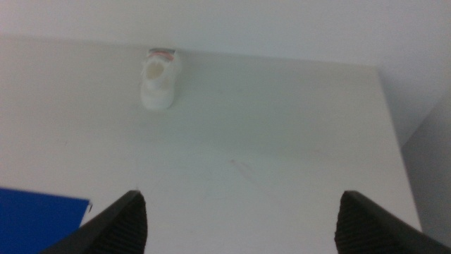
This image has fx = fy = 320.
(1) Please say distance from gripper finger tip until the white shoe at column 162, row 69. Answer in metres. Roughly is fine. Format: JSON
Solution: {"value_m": 0.40}
